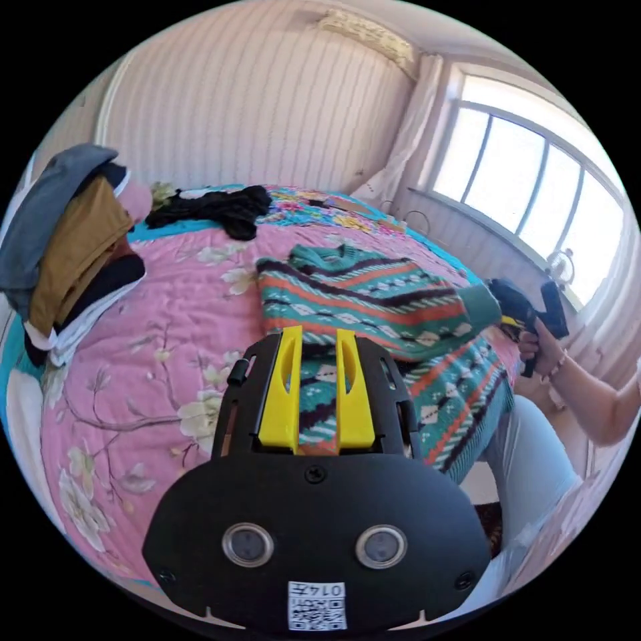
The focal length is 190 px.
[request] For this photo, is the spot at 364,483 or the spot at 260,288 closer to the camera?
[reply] spot at 364,483
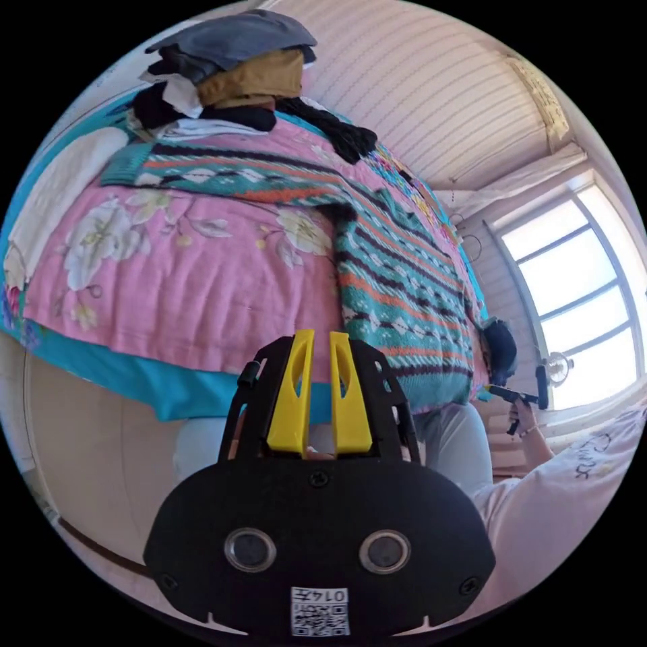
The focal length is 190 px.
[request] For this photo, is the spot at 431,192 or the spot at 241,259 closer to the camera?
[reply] spot at 241,259
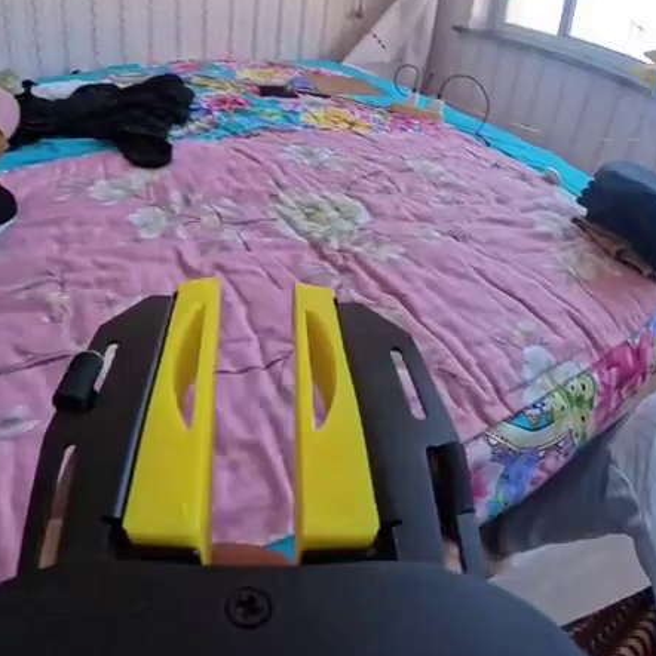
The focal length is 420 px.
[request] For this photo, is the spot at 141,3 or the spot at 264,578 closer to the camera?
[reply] spot at 264,578
